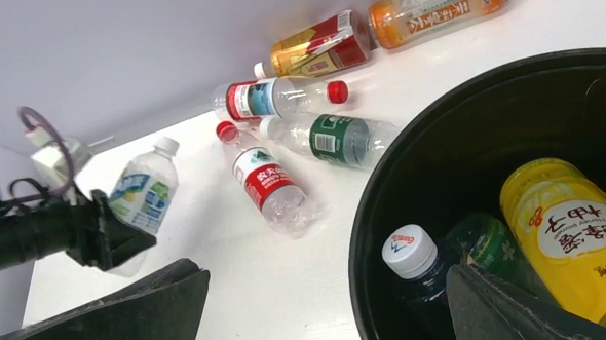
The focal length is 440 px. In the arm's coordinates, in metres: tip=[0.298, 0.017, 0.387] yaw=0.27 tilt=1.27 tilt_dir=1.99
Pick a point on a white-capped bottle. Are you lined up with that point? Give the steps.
White-capped bottle: pixel (411, 253)
Spot straight below the gripper: (437, 320)
Gap right in the picture ≈ -0.007 m
Gap up in the picture ≈ 0.038 m
Picture right, in the arm's axes = (cos(yaw), sin(yaw)) = (cos(0.27), sin(0.27)) = (0.964, 0.267)
Picture up, in the arm's axes = (-sin(yaw), cos(yaw)) = (-0.267, 0.964)
Move = gap right × picture right + gap up × picture up = -0.007 × (0.964, 0.267) + 0.038 × (-0.267, 0.964) = (-0.017, 0.035) m
Target = tip + move = (0.298, 0.017) + (-0.017, 0.035) = (0.281, 0.052) m
Distance to move = √((-0.017)² + 0.035²) = 0.039 m
Lined up (within 0.02 m)? 0.039 ≥ 0.02, so no
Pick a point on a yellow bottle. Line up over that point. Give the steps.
Yellow bottle: pixel (583, 244)
Spot straight below the gripper: (437, 320)
Gap right in the picture ≈ 0.088 m
Gap up in the picture ≈ 0.035 m
Picture right, in the arm's axes = (cos(yaw), sin(yaw)) = (cos(0.27), sin(0.27)) = (0.964, 0.267)
Picture up, in the arm's axes = (-sin(yaw), cos(yaw)) = (-0.267, 0.964)
Move = gap right × picture right + gap up × picture up = 0.088 × (0.964, 0.267) + 0.035 × (-0.267, 0.964) = (0.075, 0.057) m
Target = tip + move = (0.298, 0.017) + (0.075, 0.057) = (0.373, 0.074) m
Distance to move = √(0.075² + 0.057²) = 0.094 m
Lined up already (within 0.02 m)? 0.094 ≥ 0.02, so no
